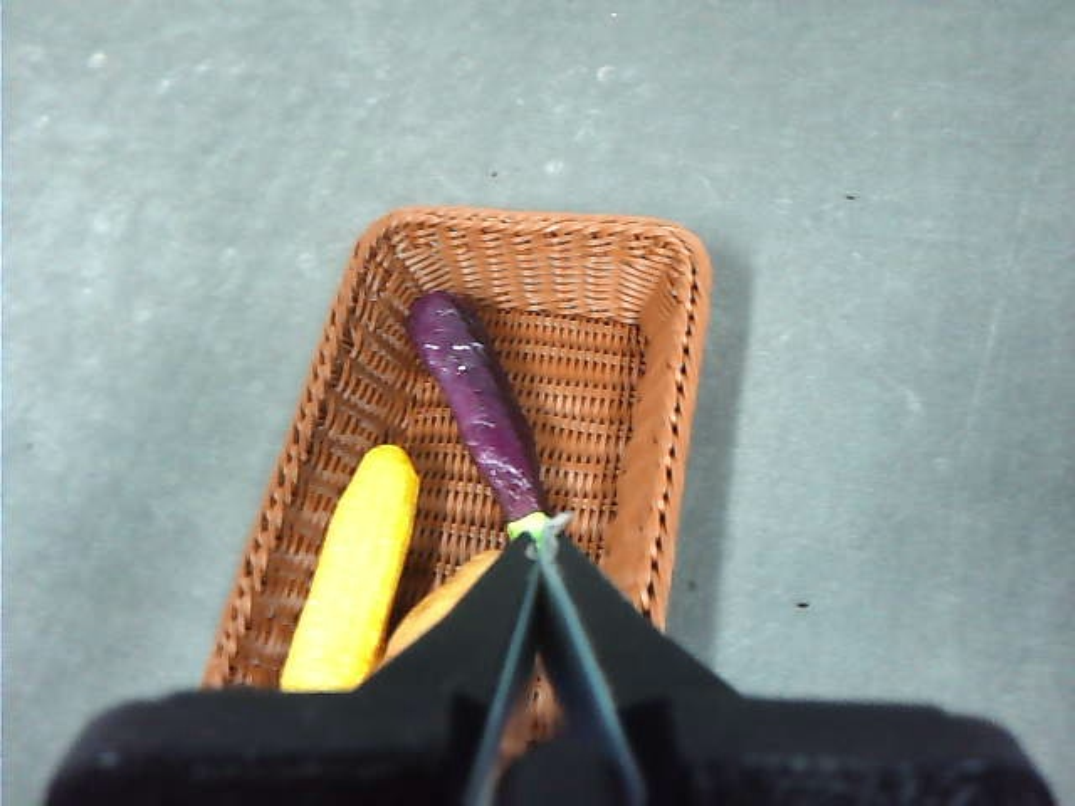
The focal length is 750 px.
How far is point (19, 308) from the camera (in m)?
0.518
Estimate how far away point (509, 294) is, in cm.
43.9
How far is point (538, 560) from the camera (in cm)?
11.3
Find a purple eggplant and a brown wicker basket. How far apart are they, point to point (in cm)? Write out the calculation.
Purple eggplant: at (449, 336), depth ≈ 39.4 cm
Brown wicker basket: at (592, 303), depth ≈ 42.9 cm
Gap across the image ≈ 7.9 cm
Depth gap = 42.9 - 39.4 = 3.5 cm
Total distance = sqrt(gap across the image^2 + depth gap^2) = sqrt(7.9^2 + 3.5^2) = 8.6 cm
